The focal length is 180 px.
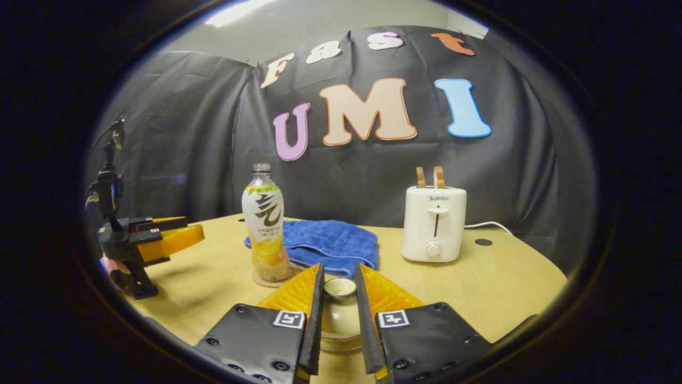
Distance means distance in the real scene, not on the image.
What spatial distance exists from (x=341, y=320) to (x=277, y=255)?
21.1 cm

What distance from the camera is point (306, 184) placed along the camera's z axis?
85.2cm

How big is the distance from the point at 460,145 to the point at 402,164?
273 mm

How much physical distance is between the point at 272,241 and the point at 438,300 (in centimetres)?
30.0

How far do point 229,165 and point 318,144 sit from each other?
638 mm

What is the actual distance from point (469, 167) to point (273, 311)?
745 mm

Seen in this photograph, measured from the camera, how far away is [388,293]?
3.61 inches

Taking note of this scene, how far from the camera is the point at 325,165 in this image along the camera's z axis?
0.793 metres

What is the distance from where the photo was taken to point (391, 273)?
30.8cm

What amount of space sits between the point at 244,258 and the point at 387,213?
0.572 m

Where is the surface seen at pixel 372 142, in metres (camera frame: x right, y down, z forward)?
(0.132, -0.260, 0.682)

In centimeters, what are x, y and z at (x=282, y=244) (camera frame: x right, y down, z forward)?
(-10.6, 9.8, 27.9)

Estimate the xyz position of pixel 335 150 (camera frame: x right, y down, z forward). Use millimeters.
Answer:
(-29, -239, 757)

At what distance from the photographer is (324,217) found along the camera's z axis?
2.746 ft

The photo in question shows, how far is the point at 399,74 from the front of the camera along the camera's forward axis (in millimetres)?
569

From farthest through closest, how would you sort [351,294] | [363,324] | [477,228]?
1. [477,228]
2. [351,294]
3. [363,324]

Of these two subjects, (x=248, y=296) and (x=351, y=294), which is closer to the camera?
(x=351, y=294)

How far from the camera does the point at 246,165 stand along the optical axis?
95.4cm

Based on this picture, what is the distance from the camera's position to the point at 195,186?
73.0 centimetres

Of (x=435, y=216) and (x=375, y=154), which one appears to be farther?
(x=375, y=154)

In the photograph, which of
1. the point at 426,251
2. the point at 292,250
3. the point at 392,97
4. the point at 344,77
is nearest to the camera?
the point at 426,251

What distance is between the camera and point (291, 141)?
857 mm
